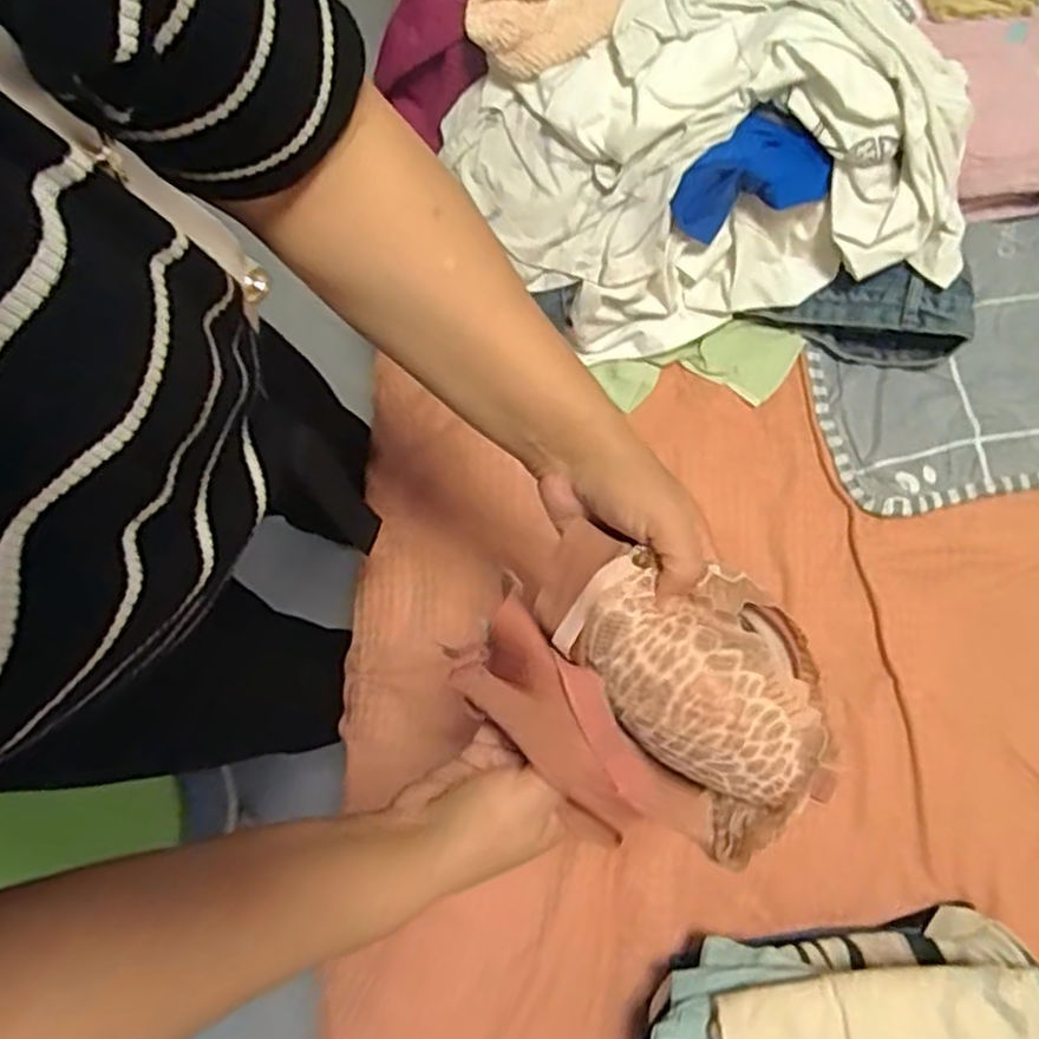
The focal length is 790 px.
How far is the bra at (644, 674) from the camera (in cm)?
40.5
